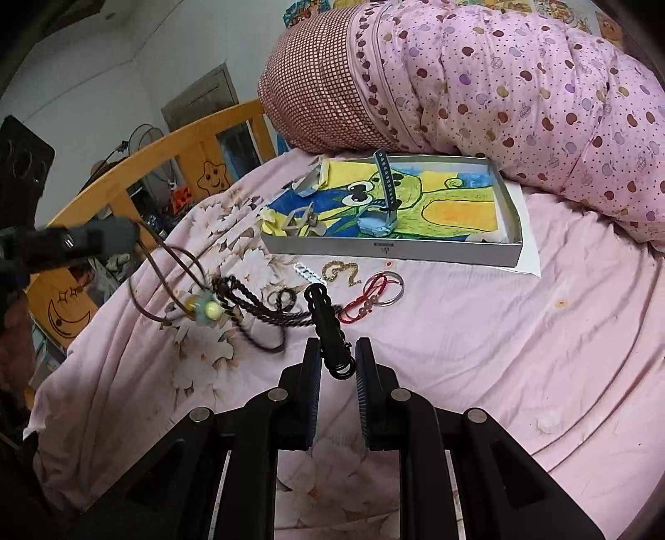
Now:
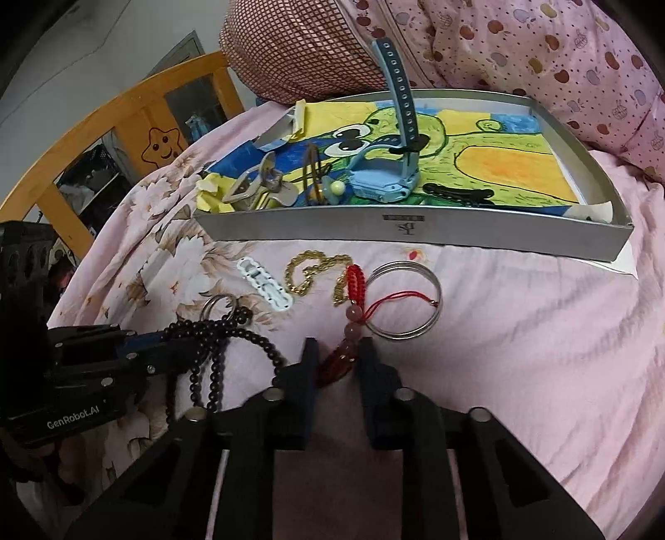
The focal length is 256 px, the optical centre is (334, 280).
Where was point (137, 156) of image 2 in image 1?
[194, 183]
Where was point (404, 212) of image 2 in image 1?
[384, 242]
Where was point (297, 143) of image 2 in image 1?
[322, 192]
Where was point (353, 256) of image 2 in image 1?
[358, 264]
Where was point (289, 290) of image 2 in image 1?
[324, 278]
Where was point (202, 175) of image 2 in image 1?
[253, 207]
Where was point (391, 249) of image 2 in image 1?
[378, 261]
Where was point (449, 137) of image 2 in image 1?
[423, 194]
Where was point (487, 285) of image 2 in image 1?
[425, 277]
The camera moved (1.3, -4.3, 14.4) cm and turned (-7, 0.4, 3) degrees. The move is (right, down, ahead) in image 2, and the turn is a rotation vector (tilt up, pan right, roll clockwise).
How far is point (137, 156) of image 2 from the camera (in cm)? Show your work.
In image 1: (194, 183)
Lens distortion: too large to triangulate
Depth ≈ 31.2 cm
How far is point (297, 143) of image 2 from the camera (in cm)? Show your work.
In image 1: (322, 192)
Lens distortion: too large to triangulate
Depth ≈ 30.1 cm
